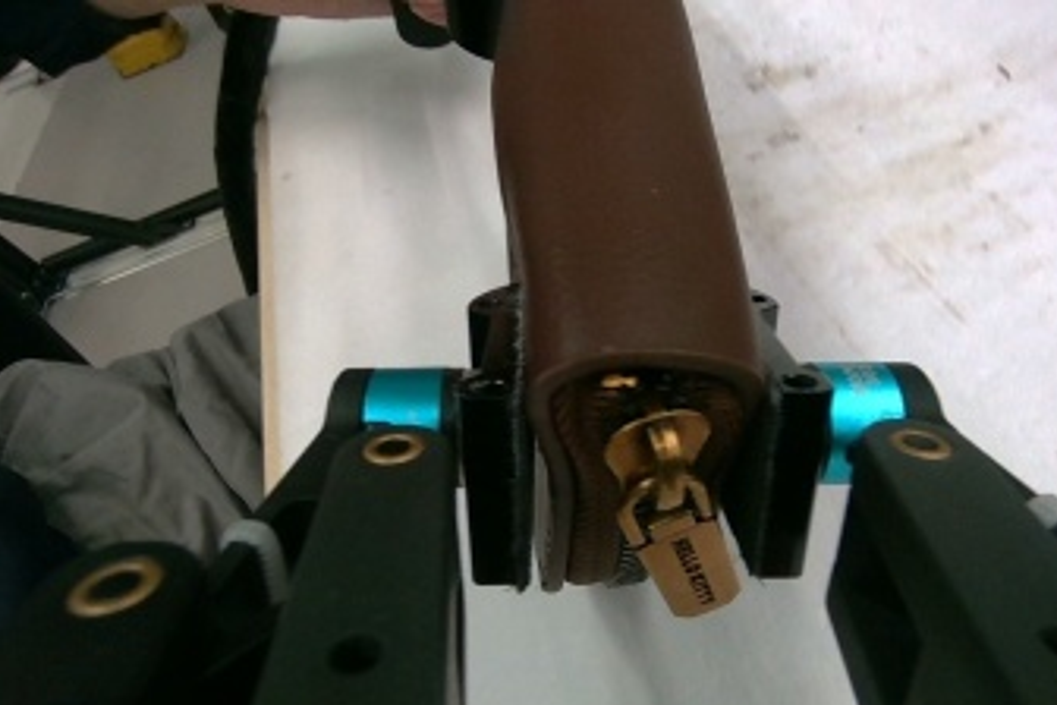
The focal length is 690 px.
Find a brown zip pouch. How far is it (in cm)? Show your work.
Position in the image: (640, 316)
Edges: (524, 295), (743, 273)
Size in the image = sqrt((743 - 524)**2 + (295 - 273)**2) = 220 px
Actual size ~ 2.9 cm
Depth = focal length * actual size / size in the image = 690 * 2.9 / 220 = 9.1 cm
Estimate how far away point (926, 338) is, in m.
0.15
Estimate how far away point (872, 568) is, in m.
0.07
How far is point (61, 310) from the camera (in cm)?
159.2
